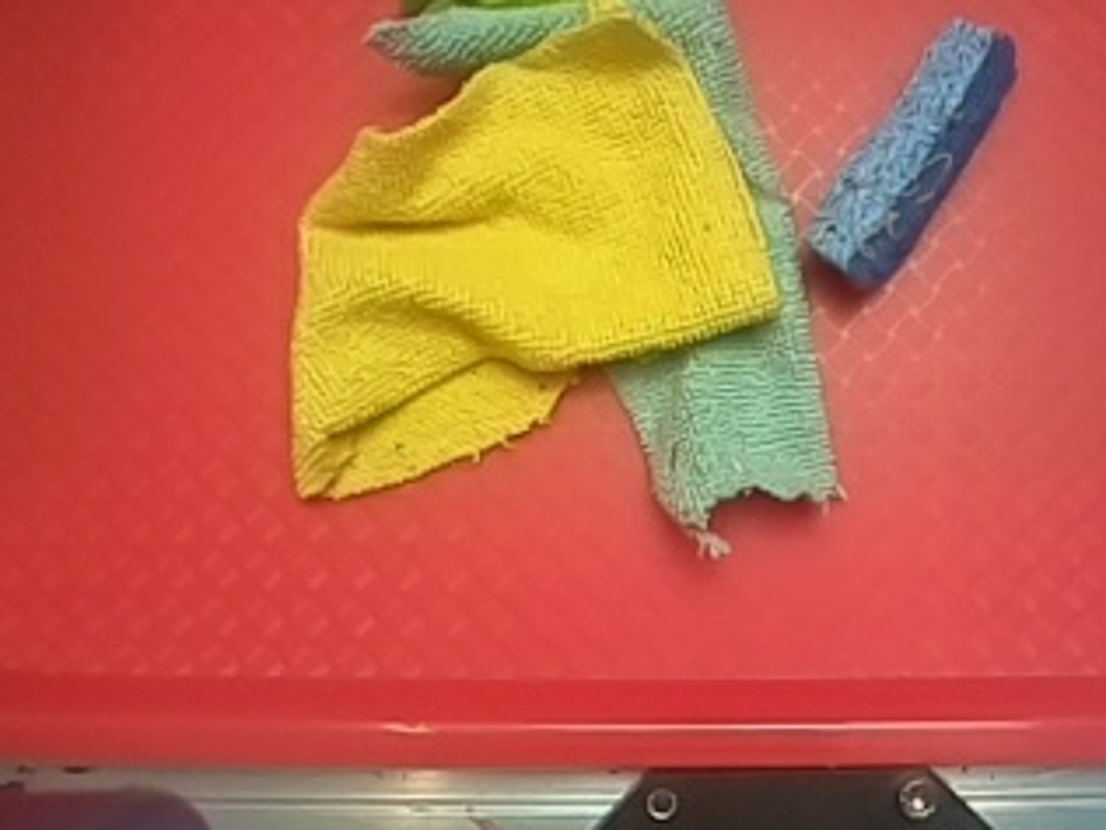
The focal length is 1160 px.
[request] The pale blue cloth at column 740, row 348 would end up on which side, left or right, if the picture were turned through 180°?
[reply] Left.
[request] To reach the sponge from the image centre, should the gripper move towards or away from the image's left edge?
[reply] Away from.
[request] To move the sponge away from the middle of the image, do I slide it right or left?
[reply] Right.
